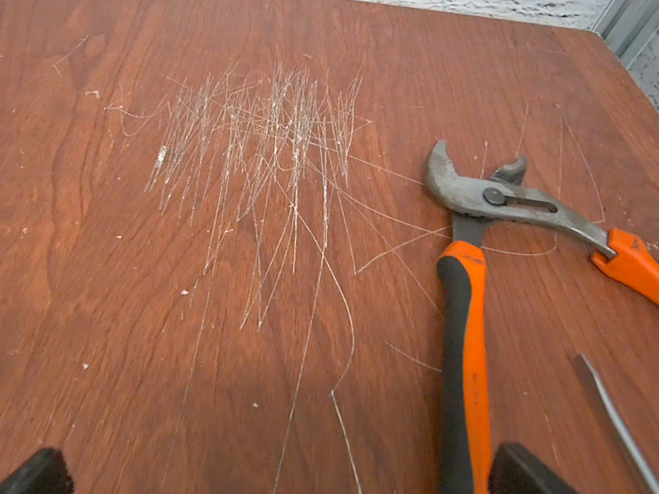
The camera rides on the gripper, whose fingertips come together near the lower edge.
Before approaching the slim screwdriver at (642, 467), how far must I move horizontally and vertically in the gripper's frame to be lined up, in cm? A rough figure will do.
The in-plane displacement from the gripper axis to the slim screwdriver at (642, 467) amounts to 13 cm right and 6 cm down.

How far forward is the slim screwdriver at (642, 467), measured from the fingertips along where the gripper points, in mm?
46 mm along the approach axis.

